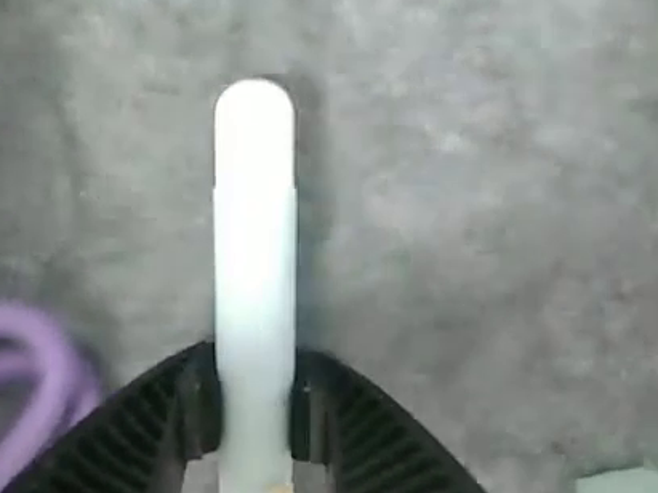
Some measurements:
**From this vantage point, how far off is the white pen @ x=252, y=220? No need to be exact. Say it as you would aloud.**
Four inches.

**Compute the depth of the point at x=482, y=12 in camera coordinates. No need to be exact. Say it as you would aloud.**
Four inches.

**please estimate depth for the point at x=506, y=216
No need to be exact. Say it as you would aloud.**
Five inches.

**Give an estimate of the distance between the white pen @ x=252, y=220 and the point at x=530, y=132. No need to be exact. Say it as you would aloud.**
Two inches.

**Depth to the point at x=481, y=282, please. No need to be exact. Say it as you would aloud.**
Five inches.

**In the actual world, the point at x=298, y=34 is how far from the point at x=506, y=216? No need to be exact. Say it as you would aloud.**
Two inches.

**Report the depth value at the point at x=530, y=132. No need to be exact. Say it as you would aloud.**
Five inches.

**How much is the distance from the point at x=37, y=191 to the point at x=481, y=282? No need to be exact. Say it as you would aloud.**
Three inches.

